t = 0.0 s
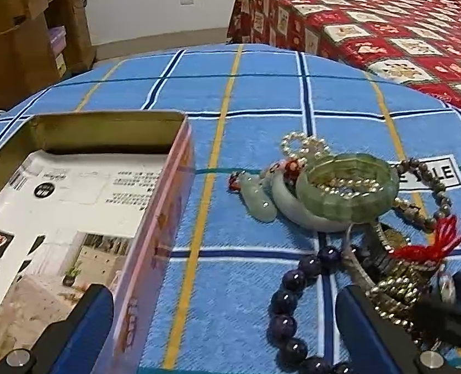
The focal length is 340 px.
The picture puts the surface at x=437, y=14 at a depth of 833 mm.
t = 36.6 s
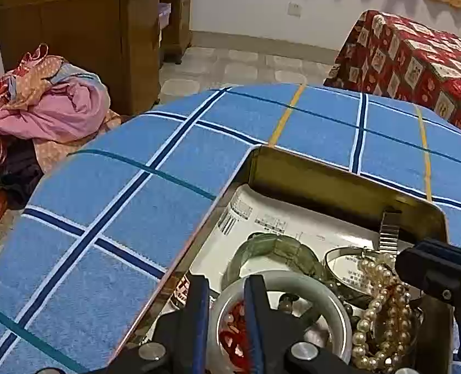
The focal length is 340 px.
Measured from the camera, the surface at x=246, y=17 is 2021 mm away.
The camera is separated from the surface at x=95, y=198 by 229 mm.
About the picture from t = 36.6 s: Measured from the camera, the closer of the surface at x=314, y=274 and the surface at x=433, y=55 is the surface at x=314, y=274.
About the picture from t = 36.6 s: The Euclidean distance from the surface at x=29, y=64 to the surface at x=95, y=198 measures 965 mm.
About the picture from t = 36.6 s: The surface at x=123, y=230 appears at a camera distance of 210 mm.
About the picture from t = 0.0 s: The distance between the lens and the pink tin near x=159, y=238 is 178 mm.
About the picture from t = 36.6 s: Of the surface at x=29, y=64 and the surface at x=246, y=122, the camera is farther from the surface at x=29, y=64.
